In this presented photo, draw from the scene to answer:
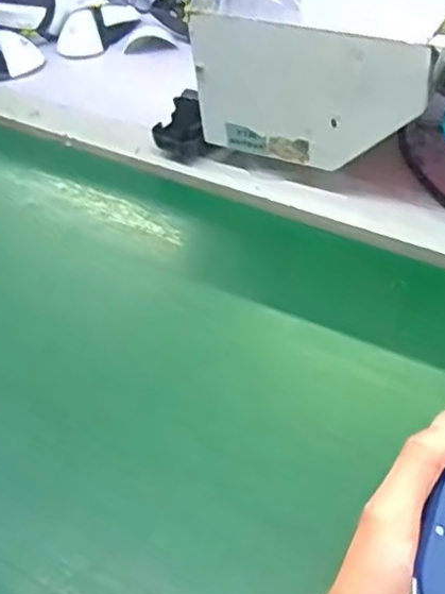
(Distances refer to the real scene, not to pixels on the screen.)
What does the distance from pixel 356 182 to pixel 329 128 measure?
0.07 metres

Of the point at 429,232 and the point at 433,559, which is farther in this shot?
the point at 429,232

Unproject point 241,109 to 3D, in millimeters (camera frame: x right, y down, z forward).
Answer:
(17, -162, 584)

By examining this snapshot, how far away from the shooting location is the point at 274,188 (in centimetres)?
61.4

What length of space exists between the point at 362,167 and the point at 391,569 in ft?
1.30

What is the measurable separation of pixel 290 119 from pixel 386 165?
0.10 metres

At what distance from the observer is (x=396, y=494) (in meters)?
0.30

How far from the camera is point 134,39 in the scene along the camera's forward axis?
0.83m

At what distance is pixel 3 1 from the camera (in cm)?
83.9

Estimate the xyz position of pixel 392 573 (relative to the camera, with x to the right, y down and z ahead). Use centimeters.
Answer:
(7.3, 11.9, 28.9)

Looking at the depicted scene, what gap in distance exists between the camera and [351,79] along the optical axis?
51.1cm

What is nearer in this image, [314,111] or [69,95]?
[314,111]

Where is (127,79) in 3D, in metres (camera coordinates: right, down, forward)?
(-0.110, -0.253, 0.787)

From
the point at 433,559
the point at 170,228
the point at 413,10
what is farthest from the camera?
the point at 413,10

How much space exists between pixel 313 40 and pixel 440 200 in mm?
176

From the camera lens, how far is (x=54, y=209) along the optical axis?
62.9 centimetres

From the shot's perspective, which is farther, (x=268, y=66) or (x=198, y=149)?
(x=198, y=149)

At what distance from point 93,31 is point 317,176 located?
0.41 meters

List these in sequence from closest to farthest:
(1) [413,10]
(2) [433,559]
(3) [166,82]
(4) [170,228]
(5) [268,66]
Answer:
(2) [433,559]
(5) [268,66]
(4) [170,228]
(1) [413,10]
(3) [166,82]

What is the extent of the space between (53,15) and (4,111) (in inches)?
6.98

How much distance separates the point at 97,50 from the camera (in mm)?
841

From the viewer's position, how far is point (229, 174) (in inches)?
24.93

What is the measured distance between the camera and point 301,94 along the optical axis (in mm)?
543
